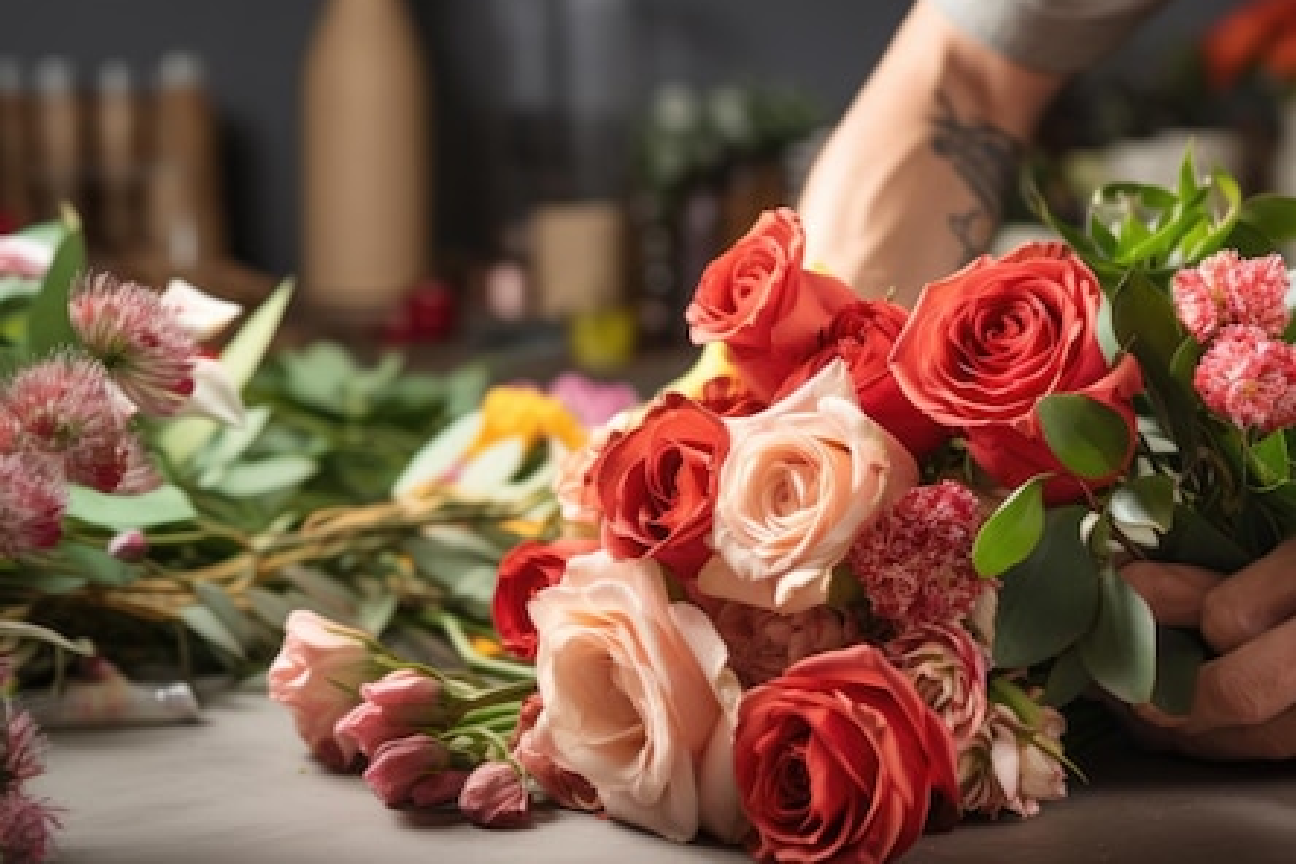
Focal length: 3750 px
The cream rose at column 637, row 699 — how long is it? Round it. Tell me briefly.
Taking its longest dimension, the cream rose at column 637, row 699 measures about 10 cm.
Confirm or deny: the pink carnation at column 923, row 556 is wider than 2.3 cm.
yes
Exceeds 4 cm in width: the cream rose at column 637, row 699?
yes
